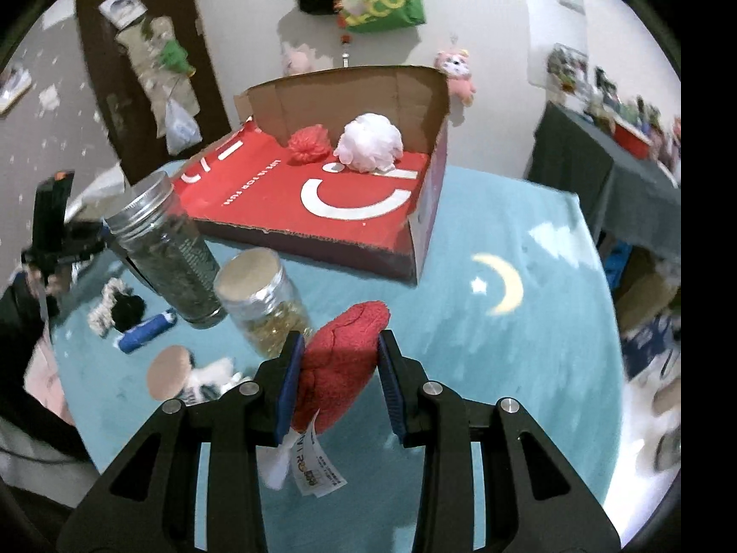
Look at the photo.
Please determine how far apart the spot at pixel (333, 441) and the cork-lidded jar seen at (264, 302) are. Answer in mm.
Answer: 94 mm
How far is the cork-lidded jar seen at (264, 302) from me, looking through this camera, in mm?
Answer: 127 mm
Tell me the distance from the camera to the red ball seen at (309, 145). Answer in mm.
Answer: 351 mm
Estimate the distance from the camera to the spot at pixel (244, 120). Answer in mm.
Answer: 409 mm
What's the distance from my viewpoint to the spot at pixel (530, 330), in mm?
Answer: 158 mm
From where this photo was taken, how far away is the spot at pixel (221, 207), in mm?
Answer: 336 mm
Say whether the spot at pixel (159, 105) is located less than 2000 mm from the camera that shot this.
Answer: Yes
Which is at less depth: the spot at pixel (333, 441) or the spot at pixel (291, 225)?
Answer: The spot at pixel (333, 441)
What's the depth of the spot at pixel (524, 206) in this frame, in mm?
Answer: 256 mm
